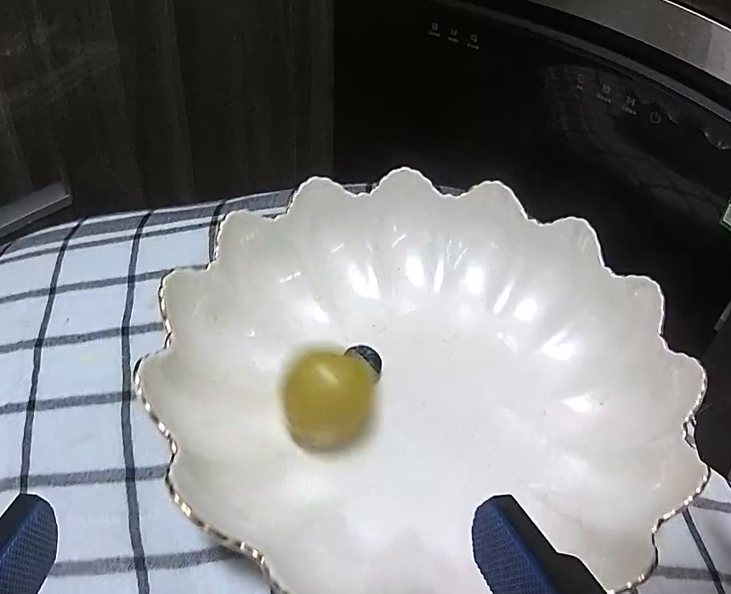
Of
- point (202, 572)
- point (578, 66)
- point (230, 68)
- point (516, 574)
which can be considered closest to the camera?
point (516, 574)

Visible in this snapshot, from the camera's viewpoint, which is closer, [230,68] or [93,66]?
[93,66]

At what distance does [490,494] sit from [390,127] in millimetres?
571

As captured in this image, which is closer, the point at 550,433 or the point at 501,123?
the point at 550,433

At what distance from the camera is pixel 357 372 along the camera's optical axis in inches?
9.74

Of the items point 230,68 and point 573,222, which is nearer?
point 573,222

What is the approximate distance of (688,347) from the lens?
504 millimetres

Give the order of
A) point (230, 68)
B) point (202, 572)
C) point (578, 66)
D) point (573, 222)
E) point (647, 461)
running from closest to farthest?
point (202, 572) → point (647, 461) → point (573, 222) → point (578, 66) → point (230, 68)

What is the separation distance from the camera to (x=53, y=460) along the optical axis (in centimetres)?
23.9

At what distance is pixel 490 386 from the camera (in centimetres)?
30.5

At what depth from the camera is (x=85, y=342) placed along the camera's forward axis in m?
0.305

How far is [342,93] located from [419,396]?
0.576 meters

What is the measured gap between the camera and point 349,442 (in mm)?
268

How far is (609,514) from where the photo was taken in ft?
0.729

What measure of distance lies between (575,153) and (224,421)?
46.6 centimetres

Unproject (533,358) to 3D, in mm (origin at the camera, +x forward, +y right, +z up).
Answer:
(322, 109, -36)

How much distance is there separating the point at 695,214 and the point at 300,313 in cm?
40.6

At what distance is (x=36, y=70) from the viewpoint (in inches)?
18.03

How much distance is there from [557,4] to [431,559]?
19.81 inches

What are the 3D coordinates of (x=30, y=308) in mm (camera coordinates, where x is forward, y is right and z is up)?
(321, -240, -3)

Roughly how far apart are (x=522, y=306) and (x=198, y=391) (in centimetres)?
21.4

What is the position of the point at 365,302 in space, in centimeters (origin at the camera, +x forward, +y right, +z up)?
(34.2, 0.0, -0.3)

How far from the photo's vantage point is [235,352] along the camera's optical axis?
284 millimetres
